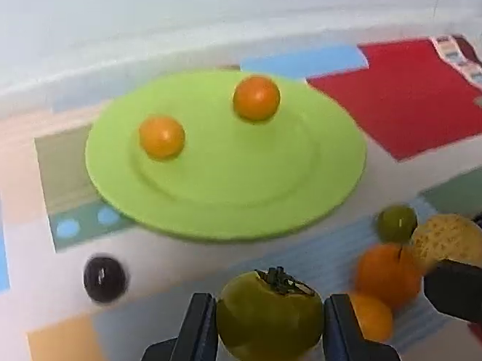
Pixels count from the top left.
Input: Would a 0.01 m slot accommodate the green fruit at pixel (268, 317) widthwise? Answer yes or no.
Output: no
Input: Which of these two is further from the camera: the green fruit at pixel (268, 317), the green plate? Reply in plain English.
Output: The green plate is the farther one.
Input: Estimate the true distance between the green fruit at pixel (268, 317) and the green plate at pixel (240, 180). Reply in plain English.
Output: Around 0.226 m.
